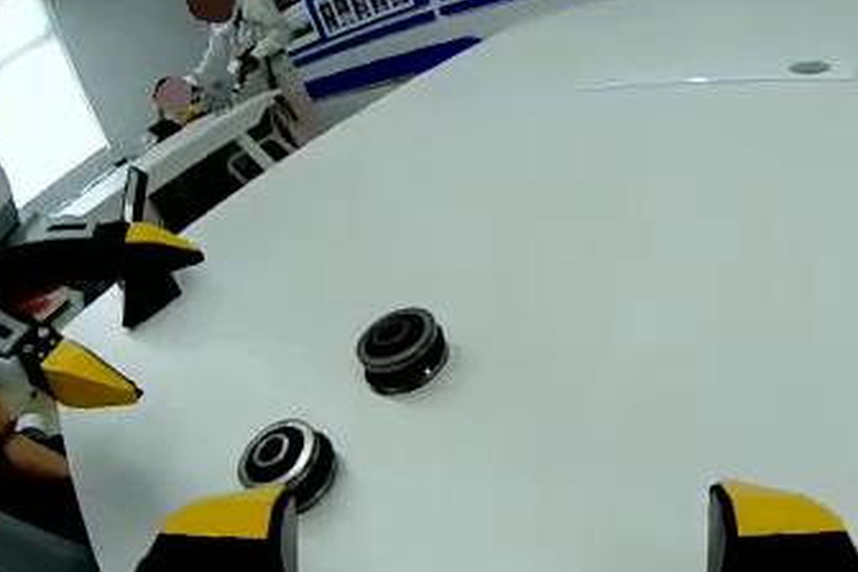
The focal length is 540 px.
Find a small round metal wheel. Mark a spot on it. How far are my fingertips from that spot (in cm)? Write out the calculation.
Where the fingertips would meet: pixel (519, 485), depth ≈ 12.5 cm
Small round metal wheel: pixel (404, 346), depth ≈ 24.1 cm
Forward = object depth − fingertip depth = 24.1 − 12.5 = 11.6 cm
Right of the fingertips ≈ -4.9 cm
Down from the fingertips ≈ -1.3 cm
Distance = √(forward² + right² + down²) = √(11.6² + (-4.9)² + (-1.3)²) = 12.7 cm
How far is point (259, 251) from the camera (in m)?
0.465
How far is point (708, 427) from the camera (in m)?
0.171
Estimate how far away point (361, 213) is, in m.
0.459
